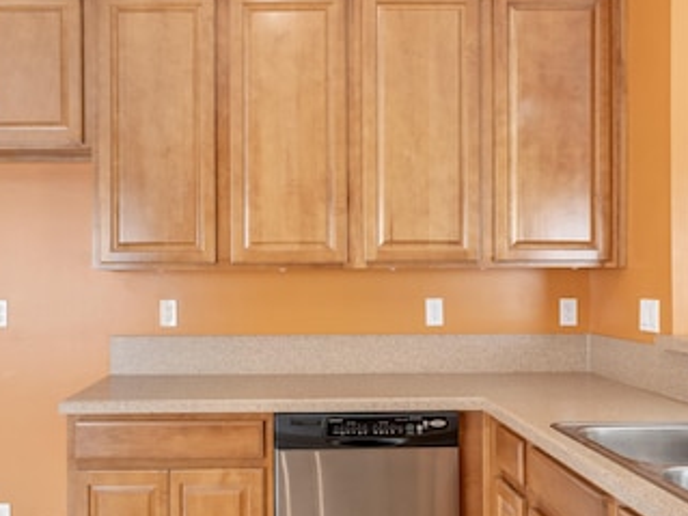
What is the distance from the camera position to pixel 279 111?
294cm

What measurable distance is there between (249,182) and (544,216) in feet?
3.70

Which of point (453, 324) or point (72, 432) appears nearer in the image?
point (72, 432)

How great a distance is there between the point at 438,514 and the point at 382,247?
0.98 metres

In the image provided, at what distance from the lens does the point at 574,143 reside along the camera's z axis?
9.84ft

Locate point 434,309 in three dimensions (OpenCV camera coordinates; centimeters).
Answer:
(38, 22, 331)

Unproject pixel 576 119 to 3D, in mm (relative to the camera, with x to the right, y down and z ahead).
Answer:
(874, -519, 3002)

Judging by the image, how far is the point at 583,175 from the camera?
300cm

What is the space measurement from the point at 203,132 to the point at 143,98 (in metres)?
0.26

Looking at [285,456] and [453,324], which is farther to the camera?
[453,324]

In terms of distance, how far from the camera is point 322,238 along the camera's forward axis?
2.94 metres

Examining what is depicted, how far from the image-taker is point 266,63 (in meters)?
2.94

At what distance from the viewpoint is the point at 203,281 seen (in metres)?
3.27

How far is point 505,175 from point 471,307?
0.63 meters

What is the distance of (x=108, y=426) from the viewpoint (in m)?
2.55

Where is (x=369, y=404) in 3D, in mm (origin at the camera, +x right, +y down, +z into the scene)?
(84, 492, 2586)

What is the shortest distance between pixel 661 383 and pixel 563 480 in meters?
0.94

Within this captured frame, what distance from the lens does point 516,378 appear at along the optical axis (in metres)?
3.11

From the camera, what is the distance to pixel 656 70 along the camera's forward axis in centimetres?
279

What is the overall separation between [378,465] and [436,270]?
3.31 ft
